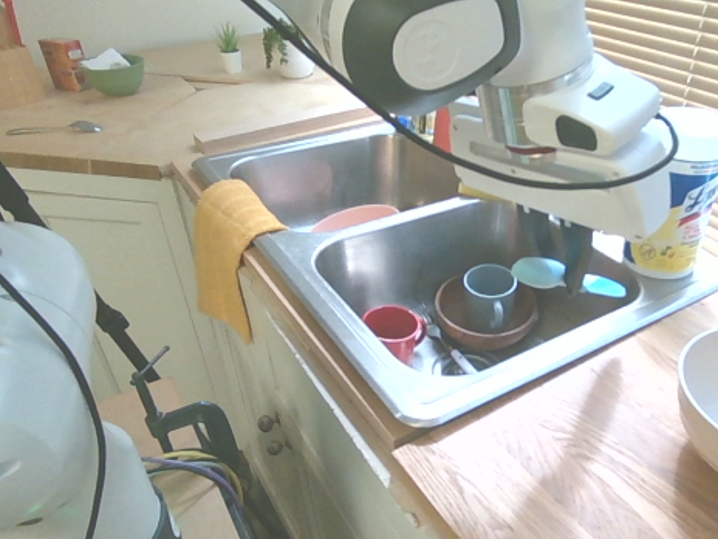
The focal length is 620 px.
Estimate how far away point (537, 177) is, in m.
0.489
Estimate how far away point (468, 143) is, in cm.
52.8
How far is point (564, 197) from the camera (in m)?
0.480
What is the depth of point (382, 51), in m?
0.347
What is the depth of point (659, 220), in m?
0.438
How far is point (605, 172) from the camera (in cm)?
43.5
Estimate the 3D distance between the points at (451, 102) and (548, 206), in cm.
15.1
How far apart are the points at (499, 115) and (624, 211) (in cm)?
11.3
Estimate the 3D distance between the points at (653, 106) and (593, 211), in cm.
8.8
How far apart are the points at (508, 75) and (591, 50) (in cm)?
6.0
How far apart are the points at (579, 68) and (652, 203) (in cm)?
10.3
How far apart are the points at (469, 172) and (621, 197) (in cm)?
16.2
